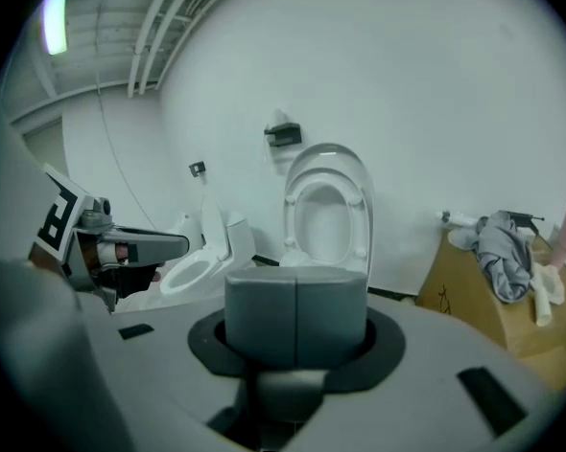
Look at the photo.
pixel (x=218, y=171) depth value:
1.261m
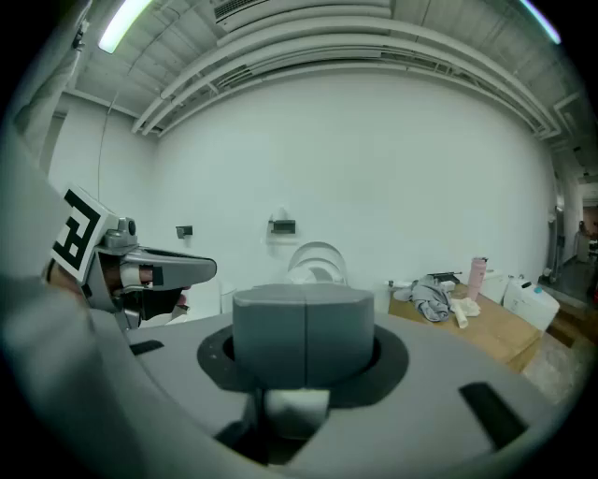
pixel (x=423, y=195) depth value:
0.791m
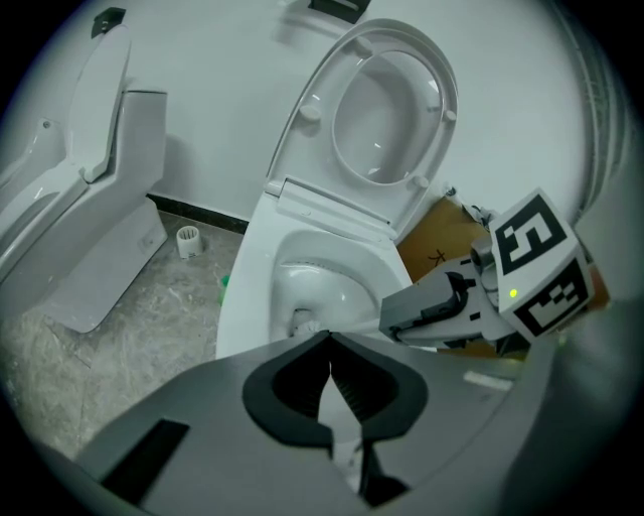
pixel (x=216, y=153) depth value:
0.476m
